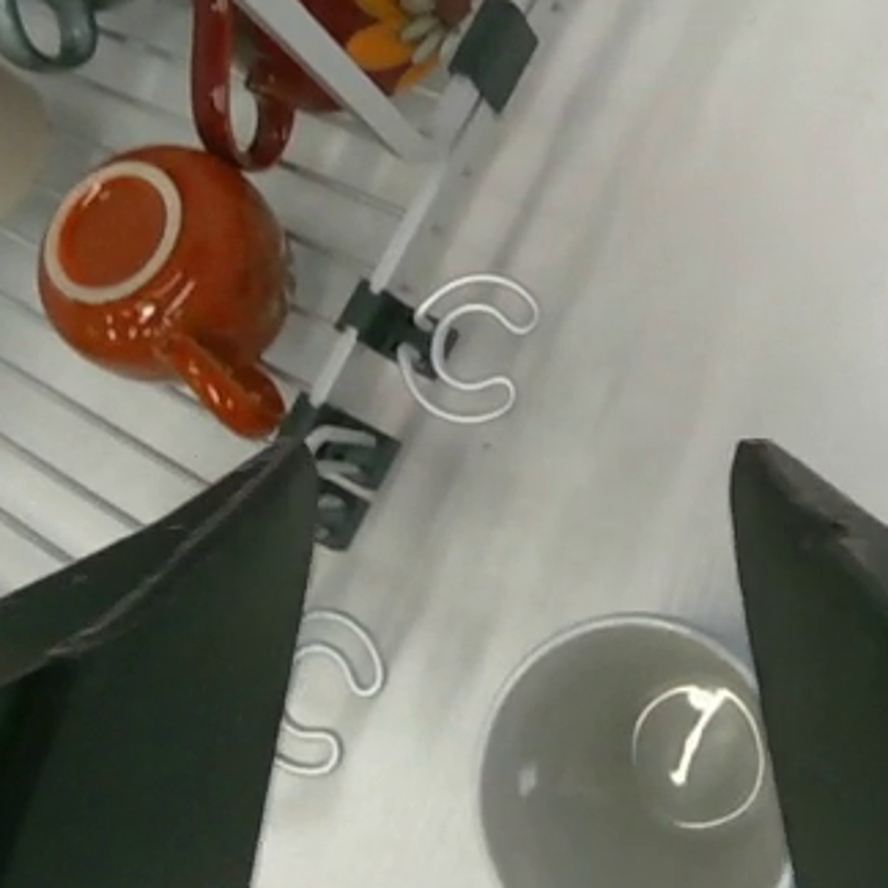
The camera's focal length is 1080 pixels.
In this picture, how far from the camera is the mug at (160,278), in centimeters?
approx. 34 centimetres
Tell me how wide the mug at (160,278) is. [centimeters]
approx. 8 centimetres
